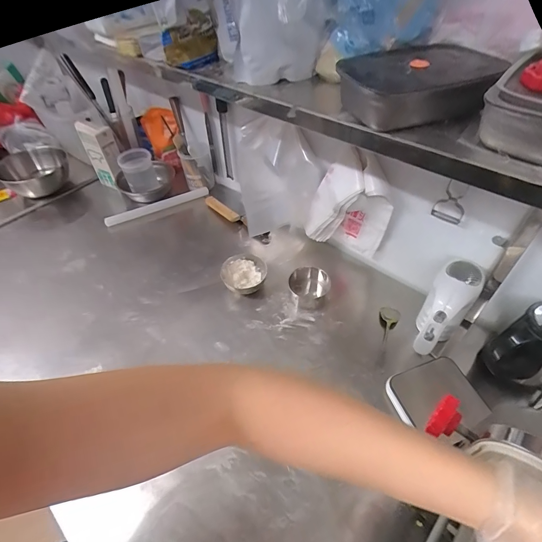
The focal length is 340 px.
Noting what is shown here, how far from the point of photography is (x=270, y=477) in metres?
0.572

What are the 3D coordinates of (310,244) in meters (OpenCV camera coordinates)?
(0.113, -0.074, 0.972)

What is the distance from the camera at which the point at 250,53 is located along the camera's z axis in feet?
1.710

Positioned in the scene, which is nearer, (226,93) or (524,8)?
(524,8)

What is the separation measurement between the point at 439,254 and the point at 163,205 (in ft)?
2.627

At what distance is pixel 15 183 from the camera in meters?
1.075

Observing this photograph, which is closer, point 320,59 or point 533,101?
point 533,101

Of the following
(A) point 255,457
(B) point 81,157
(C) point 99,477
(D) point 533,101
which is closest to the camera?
(C) point 99,477

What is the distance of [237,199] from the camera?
1154 mm

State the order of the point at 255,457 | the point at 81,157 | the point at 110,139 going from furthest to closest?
the point at 81,157 → the point at 110,139 → the point at 255,457

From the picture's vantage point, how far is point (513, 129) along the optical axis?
1.113 feet

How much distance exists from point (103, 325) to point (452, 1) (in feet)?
2.897

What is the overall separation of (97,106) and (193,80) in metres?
0.691

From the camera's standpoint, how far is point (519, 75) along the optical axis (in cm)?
36.7

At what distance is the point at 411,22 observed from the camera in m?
0.447

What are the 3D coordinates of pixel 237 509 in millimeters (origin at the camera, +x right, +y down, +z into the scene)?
(-53, 383, 549)

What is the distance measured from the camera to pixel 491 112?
34.7 centimetres

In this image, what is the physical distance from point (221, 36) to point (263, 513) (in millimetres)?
807

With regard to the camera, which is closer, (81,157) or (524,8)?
(524,8)

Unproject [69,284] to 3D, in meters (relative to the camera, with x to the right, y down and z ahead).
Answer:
(-0.527, 0.036, 0.893)

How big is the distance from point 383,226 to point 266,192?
0.292 m

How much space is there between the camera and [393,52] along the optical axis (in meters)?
0.456

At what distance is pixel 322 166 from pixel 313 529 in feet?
2.265
